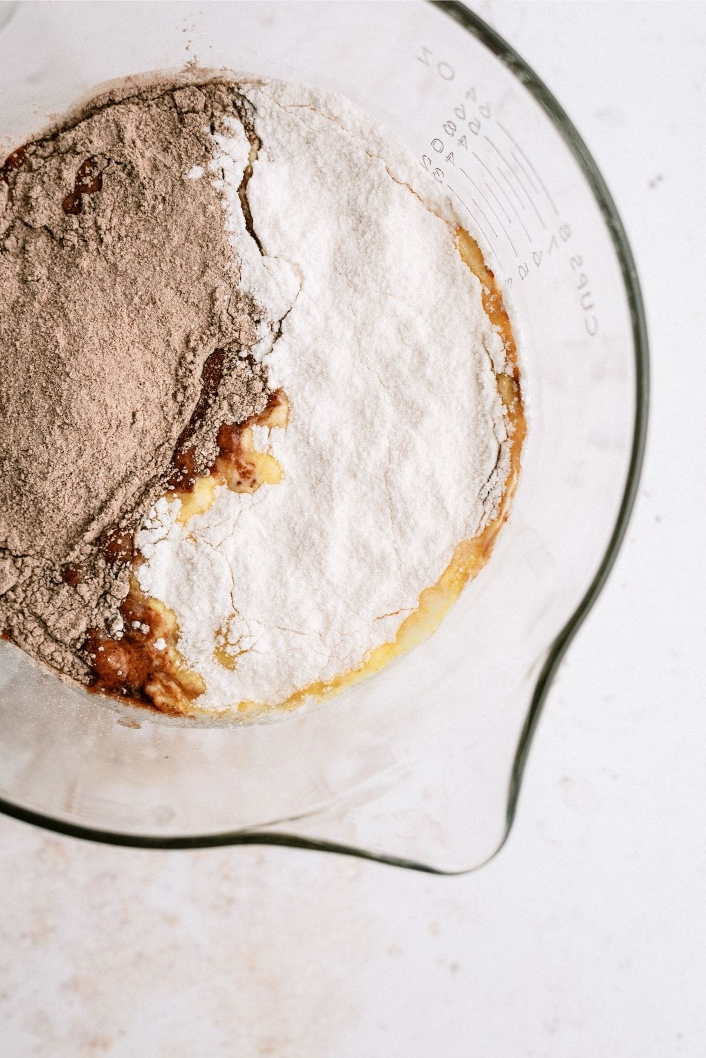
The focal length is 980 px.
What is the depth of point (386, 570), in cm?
26.2
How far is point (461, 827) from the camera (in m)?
0.251
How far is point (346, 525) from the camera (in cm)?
25.9
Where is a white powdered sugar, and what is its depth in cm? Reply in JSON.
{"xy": [348, 406], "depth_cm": 25.7}
